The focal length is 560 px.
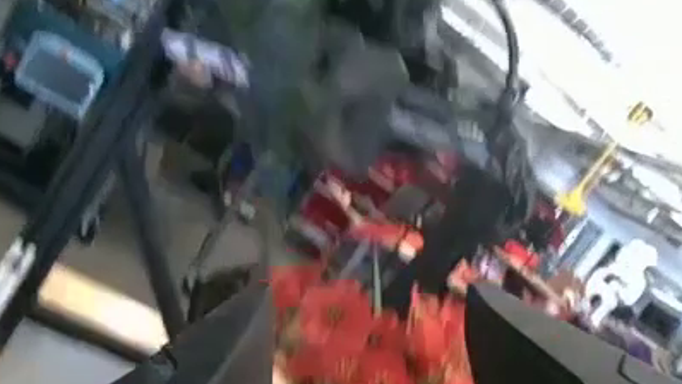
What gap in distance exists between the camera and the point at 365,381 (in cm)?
26.0

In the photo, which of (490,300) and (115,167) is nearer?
(490,300)

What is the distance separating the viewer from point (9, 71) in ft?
7.163

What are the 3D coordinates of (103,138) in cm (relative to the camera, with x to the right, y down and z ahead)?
(-20.4, -4.6, 46.7)

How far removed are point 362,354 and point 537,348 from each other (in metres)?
0.194

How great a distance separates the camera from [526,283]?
4.160m

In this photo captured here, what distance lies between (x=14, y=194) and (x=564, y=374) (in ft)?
8.955

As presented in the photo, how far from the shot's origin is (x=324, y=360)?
26.5 centimetres

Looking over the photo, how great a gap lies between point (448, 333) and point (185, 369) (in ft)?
0.712

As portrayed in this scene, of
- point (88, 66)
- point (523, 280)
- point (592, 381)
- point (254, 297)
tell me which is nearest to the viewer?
point (592, 381)

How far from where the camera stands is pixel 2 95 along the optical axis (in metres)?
2.315

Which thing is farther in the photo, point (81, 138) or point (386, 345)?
point (81, 138)

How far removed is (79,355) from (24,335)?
0.055m

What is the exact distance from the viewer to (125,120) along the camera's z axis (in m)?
0.468

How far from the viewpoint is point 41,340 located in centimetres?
52.3

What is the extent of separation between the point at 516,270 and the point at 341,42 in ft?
13.773

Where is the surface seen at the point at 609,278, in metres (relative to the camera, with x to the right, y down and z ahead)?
(1.675, 0.544, 3.518)

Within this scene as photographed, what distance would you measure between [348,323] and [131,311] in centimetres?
47.6

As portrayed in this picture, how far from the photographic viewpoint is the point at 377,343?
0.264 m

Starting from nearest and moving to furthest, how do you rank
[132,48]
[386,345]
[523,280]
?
[386,345]
[132,48]
[523,280]

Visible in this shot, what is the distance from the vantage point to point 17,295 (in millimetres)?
484

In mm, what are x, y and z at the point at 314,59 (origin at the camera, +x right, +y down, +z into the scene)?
(-13, -62, 261)

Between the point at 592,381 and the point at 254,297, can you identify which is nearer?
the point at 592,381
